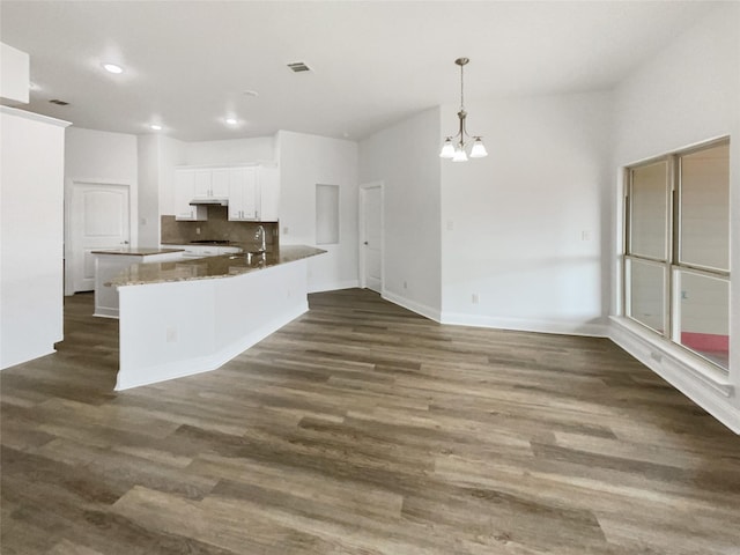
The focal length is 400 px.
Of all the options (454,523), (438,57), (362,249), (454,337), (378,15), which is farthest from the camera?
(362,249)

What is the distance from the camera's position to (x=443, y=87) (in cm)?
453

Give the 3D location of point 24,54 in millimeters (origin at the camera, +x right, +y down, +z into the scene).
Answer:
(-3152, -2033, 3658)

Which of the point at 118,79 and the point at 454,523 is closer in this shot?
the point at 454,523

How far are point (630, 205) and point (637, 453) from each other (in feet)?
10.2

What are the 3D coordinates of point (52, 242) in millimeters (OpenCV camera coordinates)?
(-3216, -357, 4059)

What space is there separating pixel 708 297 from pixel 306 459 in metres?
3.35

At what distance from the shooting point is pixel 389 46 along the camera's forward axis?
3.52 meters

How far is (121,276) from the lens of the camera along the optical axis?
3180 millimetres

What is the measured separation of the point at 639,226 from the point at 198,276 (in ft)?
14.5

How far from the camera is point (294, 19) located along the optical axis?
10.1ft

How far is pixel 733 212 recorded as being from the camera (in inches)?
104

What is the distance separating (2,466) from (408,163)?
210 inches

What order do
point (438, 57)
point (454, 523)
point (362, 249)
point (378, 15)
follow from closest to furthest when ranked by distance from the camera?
1. point (454, 523)
2. point (378, 15)
3. point (438, 57)
4. point (362, 249)

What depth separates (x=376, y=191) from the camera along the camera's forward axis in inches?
289

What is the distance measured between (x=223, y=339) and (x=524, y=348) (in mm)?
3057

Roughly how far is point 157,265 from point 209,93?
7.47 feet

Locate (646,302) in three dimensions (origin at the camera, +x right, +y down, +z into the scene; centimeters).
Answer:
(284, 25, 410)

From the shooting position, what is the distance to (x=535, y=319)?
495cm

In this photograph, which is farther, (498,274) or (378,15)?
(498,274)

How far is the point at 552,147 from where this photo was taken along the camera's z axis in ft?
15.6

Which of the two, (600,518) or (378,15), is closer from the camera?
(600,518)

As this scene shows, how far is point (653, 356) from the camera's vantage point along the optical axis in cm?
361
